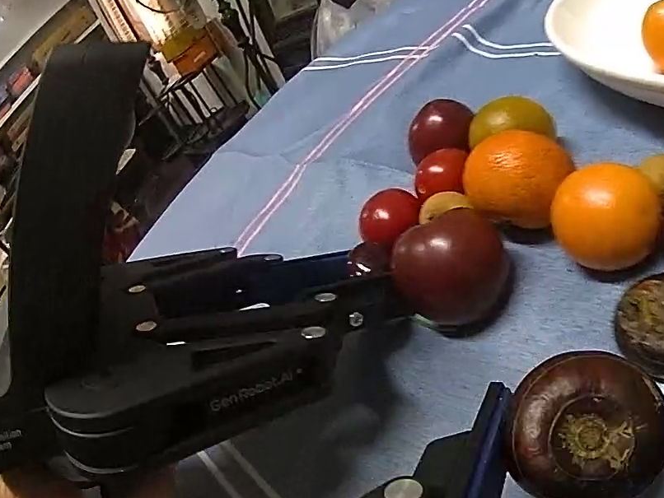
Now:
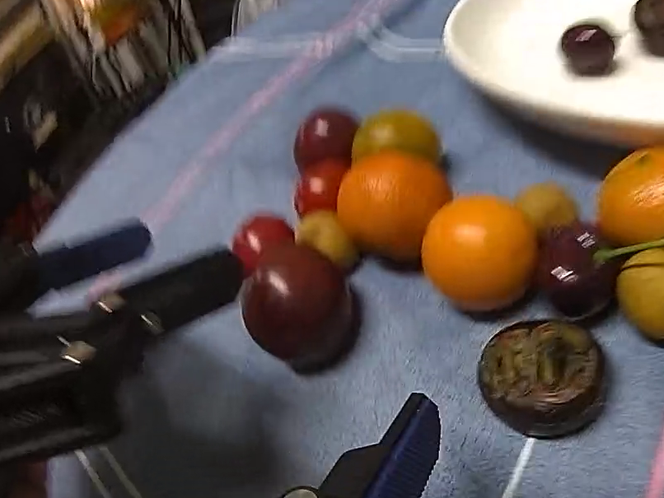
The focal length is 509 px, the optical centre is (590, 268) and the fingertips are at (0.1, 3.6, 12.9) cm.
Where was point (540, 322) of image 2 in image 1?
out of view
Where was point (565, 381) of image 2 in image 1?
out of view
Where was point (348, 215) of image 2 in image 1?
[476, 189]
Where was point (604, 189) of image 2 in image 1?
out of view
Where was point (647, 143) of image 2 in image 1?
out of view
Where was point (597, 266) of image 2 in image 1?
out of view
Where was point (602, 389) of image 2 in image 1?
out of view
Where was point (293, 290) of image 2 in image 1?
[455, 248]
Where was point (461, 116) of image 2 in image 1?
[569, 104]
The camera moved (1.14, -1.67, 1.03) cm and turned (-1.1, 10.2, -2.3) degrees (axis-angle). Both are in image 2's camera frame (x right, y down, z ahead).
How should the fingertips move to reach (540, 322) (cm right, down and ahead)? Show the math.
Match in image 1: out of view, so can't triangulate
Depth ≈ 14.3 cm
Right of the camera = (x - centre x) * depth / focal length = (540 - 590) * 14.3 / 509 = -1.4 cm
Down from the camera = (y - centre y) * depth / focal length = (322 - 268) * 14.3 / 509 = 1.5 cm
Offset = (right, down, depth) - fingertips = (-1.4, 1.5, 14.3) - (0.1, 3.6, 12.9) = (-1.5, -2.1, 1.4) cm
Would closing now pinch that exact spot? no
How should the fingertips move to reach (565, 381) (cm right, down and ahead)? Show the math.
Match in image 1: out of view, so can't triangulate
Depth ≈ 13.1 cm
Right of the camera = (x - centre x) * depth / focal length = (565 - 590) * 13.1 / 509 = -0.6 cm
Down from the camera = (y - centre y) * depth / focal length = (381 - 268) * 13.1 / 509 = 2.9 cm
Offset = (right, down, depth) - fingertips = (-0.6, 2.9, 13.1) - (0.1, 3.6, 12.9) = (-0.7, -0.7, 0.2) cm
Would closing now pinch that exact spot? yes
